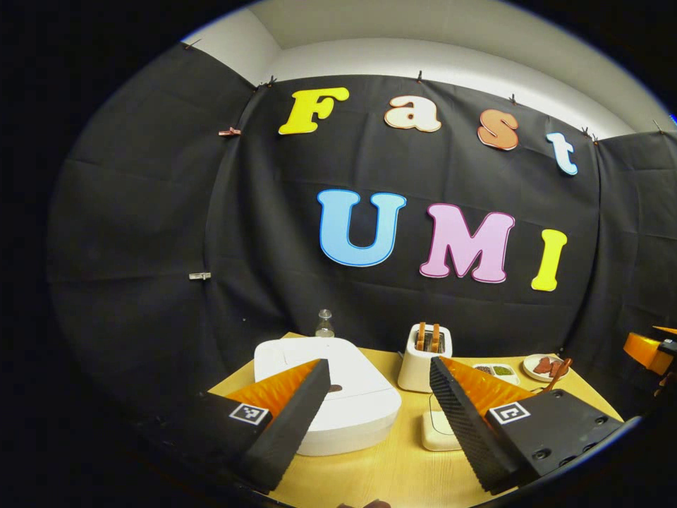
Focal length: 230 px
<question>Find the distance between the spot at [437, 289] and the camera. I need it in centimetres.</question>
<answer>I'd say 69.7 cm.</answer>
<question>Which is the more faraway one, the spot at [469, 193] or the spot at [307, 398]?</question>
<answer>I'd go with the spot at [469, 193].</answer>
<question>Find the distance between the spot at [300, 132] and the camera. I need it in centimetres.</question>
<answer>It's 81.5 cm away.</answer>
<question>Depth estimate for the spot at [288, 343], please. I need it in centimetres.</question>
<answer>Its depth is about 48.8 cm.</answer>
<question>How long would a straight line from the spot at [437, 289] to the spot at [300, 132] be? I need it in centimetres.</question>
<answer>88.7 cm or so.</answer>
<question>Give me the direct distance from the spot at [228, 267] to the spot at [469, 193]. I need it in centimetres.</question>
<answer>Best guess: 99.2 cm.</answer>
